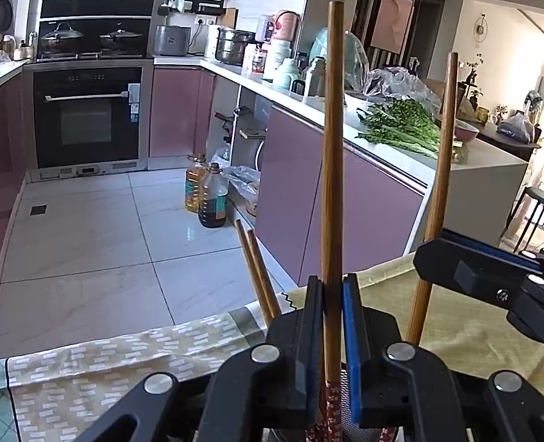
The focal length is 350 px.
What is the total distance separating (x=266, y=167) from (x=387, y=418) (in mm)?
1453

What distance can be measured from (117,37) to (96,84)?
1.144ft

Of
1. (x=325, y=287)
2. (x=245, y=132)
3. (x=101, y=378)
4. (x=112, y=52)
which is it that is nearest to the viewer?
(x=325, y=287)

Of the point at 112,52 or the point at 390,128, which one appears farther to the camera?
the point at 112,52

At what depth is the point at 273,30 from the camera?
1.671 meters

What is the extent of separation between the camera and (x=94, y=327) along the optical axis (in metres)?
1.174

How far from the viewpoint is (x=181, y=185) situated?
2.256 metres

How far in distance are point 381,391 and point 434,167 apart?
763 millimetres

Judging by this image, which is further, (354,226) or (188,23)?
(188,23)

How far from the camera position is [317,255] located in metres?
1.216

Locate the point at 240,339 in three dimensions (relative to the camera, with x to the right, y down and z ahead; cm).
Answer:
(-3.7, 12.9, 36.4)

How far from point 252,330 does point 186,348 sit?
0.077m

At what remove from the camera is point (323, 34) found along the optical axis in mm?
1562

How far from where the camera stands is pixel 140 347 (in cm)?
32.5

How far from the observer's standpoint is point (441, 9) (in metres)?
3.466

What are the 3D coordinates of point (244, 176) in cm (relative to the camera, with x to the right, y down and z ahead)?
(-14.3, -22.1, 174.2)

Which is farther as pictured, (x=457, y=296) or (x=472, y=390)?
(x=457, y=296)

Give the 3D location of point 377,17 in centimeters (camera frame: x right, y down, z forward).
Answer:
(105.2, -215.1, 309.1)

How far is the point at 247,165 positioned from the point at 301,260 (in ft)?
2.270

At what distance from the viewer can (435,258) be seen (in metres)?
0.124

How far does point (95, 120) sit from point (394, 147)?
194.8 centimetres

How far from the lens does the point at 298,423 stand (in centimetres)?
7.1

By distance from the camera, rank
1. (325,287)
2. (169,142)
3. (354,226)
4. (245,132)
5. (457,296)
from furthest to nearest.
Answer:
(169,142) > (245,132) > (354,226) > (457,296) > (325,287)
